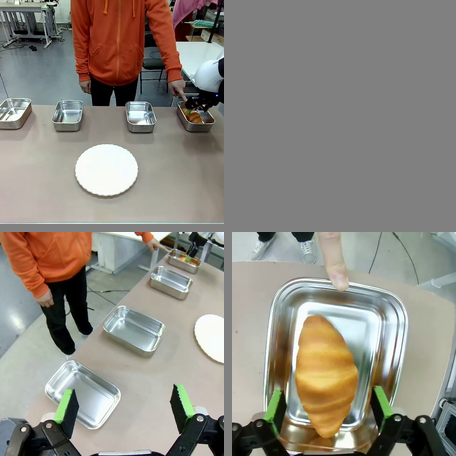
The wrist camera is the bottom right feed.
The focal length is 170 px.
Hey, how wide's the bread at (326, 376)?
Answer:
6.3cm
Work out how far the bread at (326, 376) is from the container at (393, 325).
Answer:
8.6cm
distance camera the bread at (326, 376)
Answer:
15.4cm
